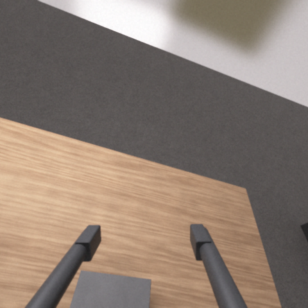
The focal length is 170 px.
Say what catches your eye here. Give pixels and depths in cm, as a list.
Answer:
- box [110, 291]: 23.2 cm

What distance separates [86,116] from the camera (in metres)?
1.789

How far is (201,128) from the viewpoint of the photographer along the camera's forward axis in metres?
2.298

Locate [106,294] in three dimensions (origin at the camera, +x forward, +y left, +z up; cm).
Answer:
(22.9, 6.2, -18.4)

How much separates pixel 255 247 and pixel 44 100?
81.00 inches

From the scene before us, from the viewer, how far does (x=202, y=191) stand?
46.2 centimetres

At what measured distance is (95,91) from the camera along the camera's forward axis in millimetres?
2121

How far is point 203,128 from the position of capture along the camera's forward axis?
2.312 m

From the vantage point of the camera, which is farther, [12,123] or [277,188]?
[277,188]

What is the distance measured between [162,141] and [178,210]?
1523 millimetres

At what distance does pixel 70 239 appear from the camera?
12.00 inches

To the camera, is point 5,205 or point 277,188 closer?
point 5,205

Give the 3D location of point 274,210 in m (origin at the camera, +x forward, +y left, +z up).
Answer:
(1.708, -1.201, -0.564)

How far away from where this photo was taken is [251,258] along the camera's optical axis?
379 millimetres

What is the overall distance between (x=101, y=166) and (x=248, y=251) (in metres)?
0.391

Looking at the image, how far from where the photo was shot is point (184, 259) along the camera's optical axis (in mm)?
337

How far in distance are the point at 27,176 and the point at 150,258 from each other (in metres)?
0.289
